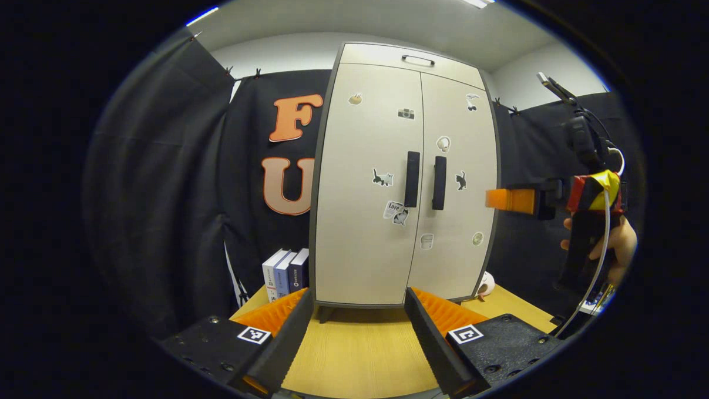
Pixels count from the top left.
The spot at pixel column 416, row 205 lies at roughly 461 mm from the camera.
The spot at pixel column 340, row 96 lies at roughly 447 mm from the camera.
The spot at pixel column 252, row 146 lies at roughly 884 mm from the camera.
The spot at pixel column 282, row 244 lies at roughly 921 mm from the camera.
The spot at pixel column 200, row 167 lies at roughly 739 mm from the camera.
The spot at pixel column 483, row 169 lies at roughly 457 mm from the camera.
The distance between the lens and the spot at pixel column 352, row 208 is 461 mm.
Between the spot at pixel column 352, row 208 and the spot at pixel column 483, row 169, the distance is 409 mm.
